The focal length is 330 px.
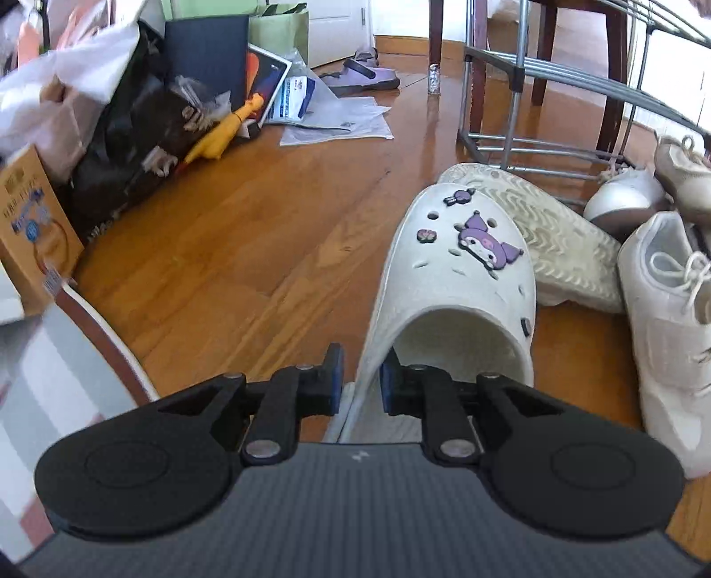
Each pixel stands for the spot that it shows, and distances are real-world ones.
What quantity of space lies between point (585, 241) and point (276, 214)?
0.370 meters

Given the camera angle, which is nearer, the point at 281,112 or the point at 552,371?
the point at 552,371

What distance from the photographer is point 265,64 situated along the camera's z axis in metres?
0.601

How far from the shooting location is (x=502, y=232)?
0.187 m

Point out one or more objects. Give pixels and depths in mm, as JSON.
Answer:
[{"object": "yellow rubber chicken", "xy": [222, 134], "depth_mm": 548}, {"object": "white clog", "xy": [449, 276], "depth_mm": 146}, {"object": "purple sandal", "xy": [365, 71], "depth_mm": 847}]

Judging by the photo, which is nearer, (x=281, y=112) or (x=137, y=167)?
(x=137, y=167)

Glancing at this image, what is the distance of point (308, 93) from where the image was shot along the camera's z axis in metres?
0.693

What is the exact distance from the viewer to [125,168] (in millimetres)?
378

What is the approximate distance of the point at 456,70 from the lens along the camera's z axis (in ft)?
3.794

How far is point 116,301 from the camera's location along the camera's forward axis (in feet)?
1.053

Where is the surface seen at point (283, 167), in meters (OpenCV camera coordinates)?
(-0.123, -0.194, 0.523)

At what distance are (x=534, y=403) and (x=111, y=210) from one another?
0.571 meters

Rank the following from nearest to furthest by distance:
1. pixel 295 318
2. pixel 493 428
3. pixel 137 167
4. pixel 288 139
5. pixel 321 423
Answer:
1. pixel 493 428
2. pixel 321 423
3. pixel 295 318
4. pixel 137 167
5. pixel 288 139

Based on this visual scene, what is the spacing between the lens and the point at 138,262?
0.369 m

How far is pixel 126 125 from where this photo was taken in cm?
33.3

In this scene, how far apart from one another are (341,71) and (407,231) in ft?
3.028

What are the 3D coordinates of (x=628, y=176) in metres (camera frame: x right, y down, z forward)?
(0.364, -0.145, 0.319)

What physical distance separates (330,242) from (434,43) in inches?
30.67
